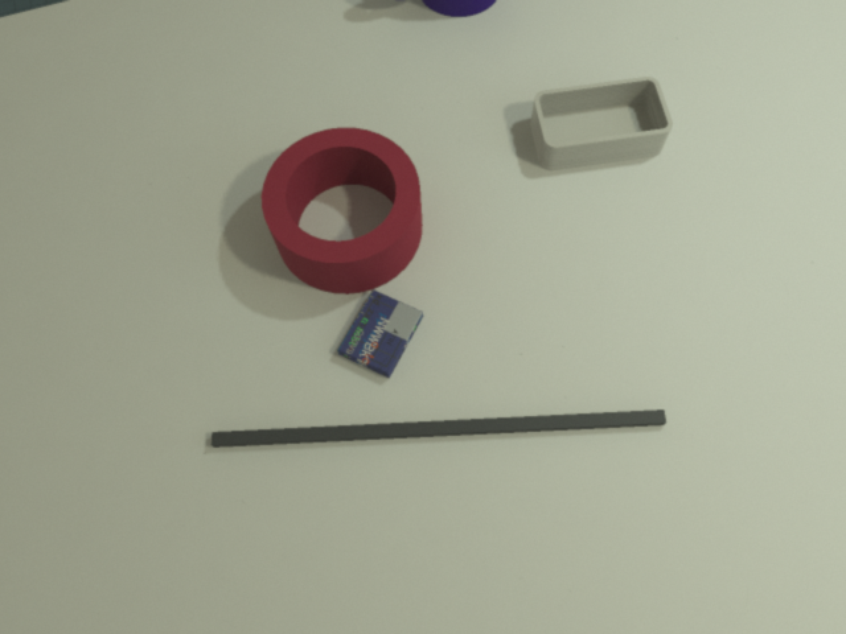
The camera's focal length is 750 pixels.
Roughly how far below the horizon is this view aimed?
66 deg
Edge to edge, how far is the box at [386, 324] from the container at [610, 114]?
15.3 cm
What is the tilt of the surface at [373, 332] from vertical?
90 deg
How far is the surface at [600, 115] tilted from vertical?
88 deg
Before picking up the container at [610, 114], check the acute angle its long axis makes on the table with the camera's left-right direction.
8 deg
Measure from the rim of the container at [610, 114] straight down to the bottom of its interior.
2.6 cm
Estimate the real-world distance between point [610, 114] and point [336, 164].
21.9 cm
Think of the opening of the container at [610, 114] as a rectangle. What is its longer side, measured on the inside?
8.9 cm
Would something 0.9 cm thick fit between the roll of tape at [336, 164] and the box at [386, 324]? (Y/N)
N
